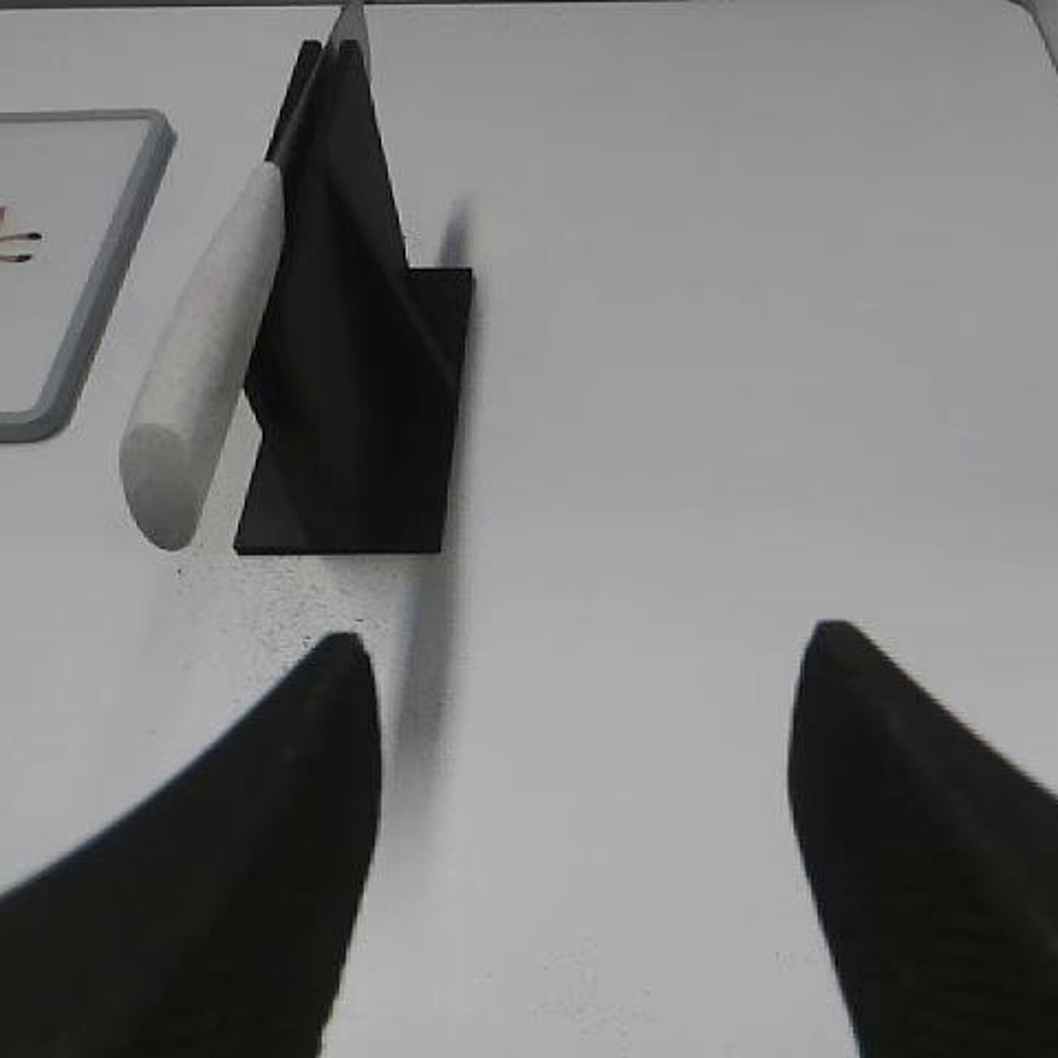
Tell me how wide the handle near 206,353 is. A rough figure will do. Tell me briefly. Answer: About 2 centimetres.
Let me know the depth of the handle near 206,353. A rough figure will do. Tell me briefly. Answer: Roughly 27 centimetres.
